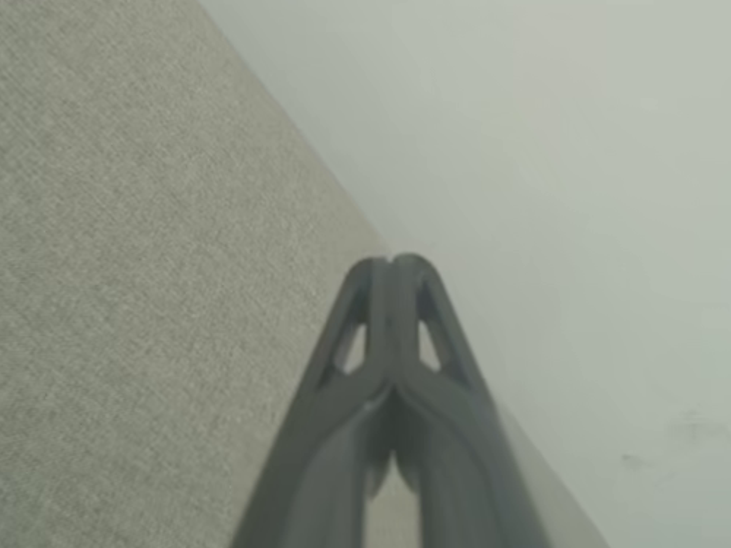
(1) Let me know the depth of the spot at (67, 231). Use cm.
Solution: 23.1 cm
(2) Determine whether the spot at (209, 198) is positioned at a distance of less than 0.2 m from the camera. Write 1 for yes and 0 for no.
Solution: 0
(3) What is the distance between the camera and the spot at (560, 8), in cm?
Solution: 58.4 cm
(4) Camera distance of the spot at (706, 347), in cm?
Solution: 79.3 cm
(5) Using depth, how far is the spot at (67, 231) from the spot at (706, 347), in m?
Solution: 0.746 m
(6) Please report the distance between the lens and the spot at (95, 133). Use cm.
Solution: 26.0 cm
